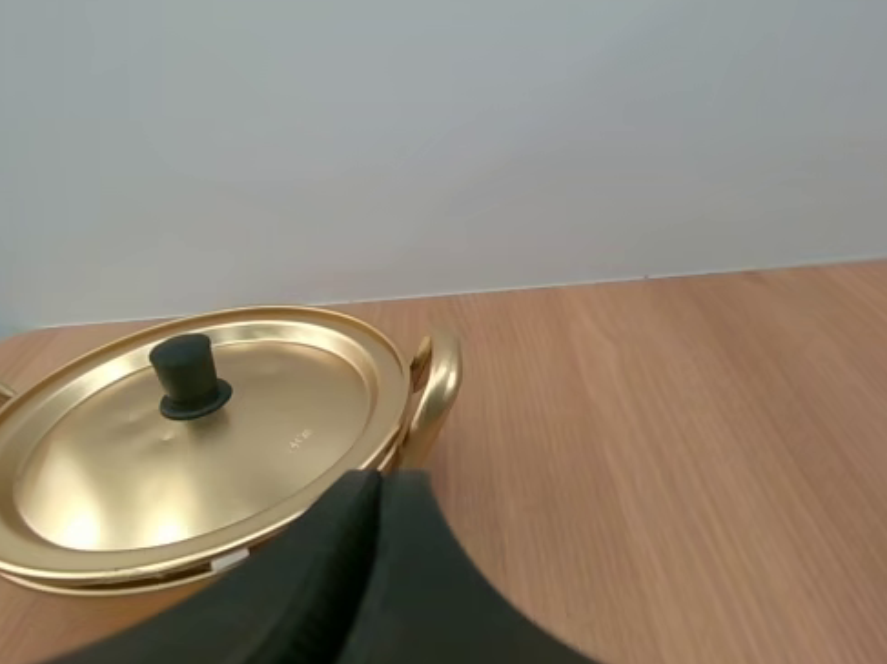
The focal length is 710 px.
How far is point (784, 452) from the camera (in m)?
0.332
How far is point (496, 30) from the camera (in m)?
0.415
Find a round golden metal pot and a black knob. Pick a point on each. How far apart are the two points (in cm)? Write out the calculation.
Round golden metal pot: at (82, 493), depth: about 23.9 cm
Black knob: at (197, 393), depth: about 26.3 cm
Difference across the image: about 4.4 cm
Depth difference = 26.3 - 23.9 = 2.4 cm
Distance = sqrt(difference across the image^2 + depth difference^2) = sqrt(4.4^2 + 2.4^2) = 5.0 cm
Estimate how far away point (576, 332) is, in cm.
44.3
